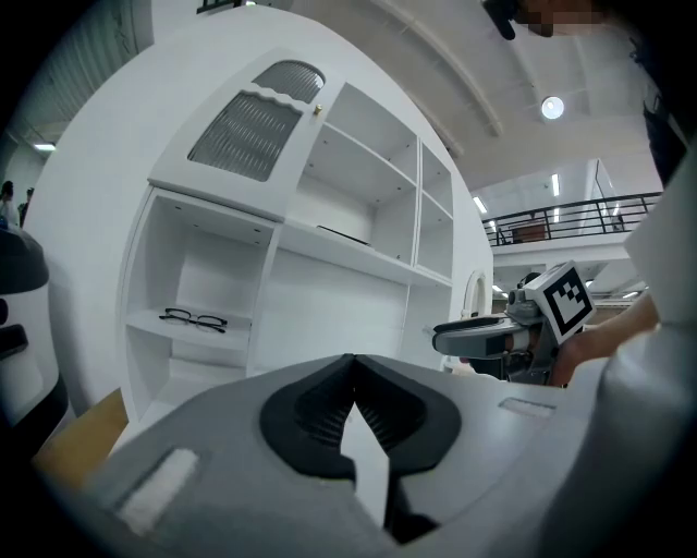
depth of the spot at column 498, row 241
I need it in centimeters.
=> 338.6 centimeters
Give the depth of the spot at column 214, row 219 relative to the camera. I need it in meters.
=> 0.290 meters
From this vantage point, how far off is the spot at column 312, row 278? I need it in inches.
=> 23.5 inches
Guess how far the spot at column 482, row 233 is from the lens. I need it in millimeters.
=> 1725 millimeters
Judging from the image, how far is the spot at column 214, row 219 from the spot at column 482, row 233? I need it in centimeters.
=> 247.5 centimeters
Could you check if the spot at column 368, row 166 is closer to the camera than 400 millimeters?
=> no
